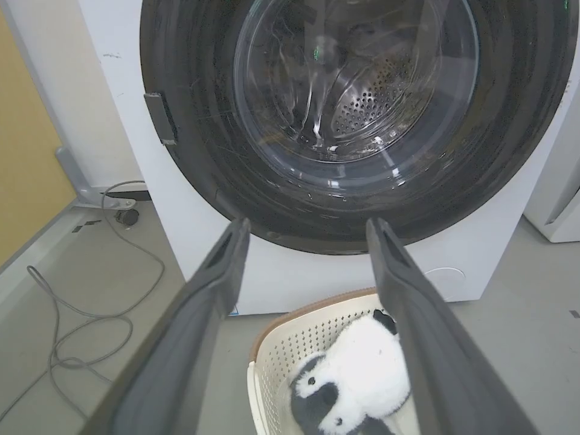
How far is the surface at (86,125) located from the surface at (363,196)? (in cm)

It's about 93.7 centimeters.

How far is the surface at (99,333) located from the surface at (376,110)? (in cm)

It's about 74.0 centimeters.

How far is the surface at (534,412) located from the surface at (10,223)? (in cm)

It's about 124.7 centimeters.

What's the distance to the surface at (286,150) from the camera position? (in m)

Roughly 0.443 meters from the viewpoint.

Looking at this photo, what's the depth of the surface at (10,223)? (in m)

Estimated at 0.807 meters.

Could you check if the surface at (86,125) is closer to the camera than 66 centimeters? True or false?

False

